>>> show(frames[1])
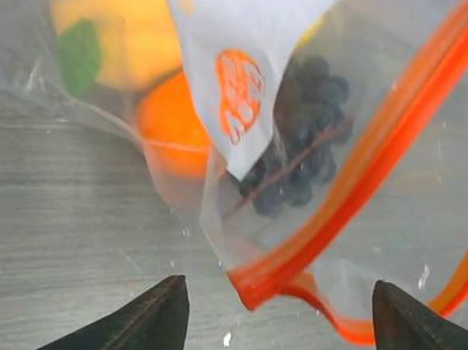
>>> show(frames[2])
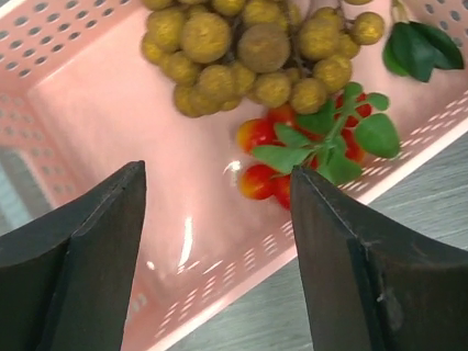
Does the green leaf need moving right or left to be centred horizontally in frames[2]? Left.
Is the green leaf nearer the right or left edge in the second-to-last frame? Left.
